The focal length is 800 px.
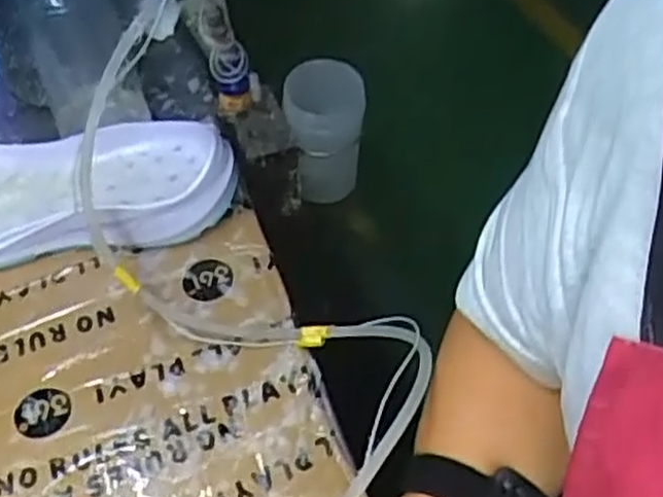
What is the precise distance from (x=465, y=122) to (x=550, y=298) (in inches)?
30.84

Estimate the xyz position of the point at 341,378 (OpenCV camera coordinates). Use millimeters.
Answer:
(6, 83, 515)

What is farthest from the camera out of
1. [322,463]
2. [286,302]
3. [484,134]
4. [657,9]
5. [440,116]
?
[484,134]

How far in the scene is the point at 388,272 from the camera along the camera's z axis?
1341mm

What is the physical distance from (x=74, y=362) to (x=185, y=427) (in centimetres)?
9.2

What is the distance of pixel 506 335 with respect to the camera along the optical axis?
1.295ft

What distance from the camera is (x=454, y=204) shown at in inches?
48.52

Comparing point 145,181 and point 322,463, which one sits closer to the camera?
point 322,463

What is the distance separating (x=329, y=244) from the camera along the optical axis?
47.30 inches

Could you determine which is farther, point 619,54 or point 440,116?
point 440,116

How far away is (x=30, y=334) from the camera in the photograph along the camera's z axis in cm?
52.2

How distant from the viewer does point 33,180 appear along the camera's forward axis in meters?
0.584

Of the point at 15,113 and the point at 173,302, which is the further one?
the point at 15,113

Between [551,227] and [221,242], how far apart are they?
1.022 ft

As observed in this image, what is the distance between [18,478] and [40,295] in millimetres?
134

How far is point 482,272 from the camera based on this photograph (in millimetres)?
401

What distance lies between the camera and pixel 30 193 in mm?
575

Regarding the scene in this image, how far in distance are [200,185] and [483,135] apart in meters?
0.664

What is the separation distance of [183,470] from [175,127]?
253 mm

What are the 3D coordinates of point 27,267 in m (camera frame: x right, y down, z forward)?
(-0.213, 0.013, 0.555)

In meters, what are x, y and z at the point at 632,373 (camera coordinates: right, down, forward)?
(0.091, 0.038, 0.247)

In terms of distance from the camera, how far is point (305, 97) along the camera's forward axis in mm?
747

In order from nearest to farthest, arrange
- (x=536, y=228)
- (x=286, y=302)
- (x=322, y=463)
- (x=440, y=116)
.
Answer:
(x=536, y=228) < (x=322, y=463) < (x=286, y=302) < (x=440, y=116)
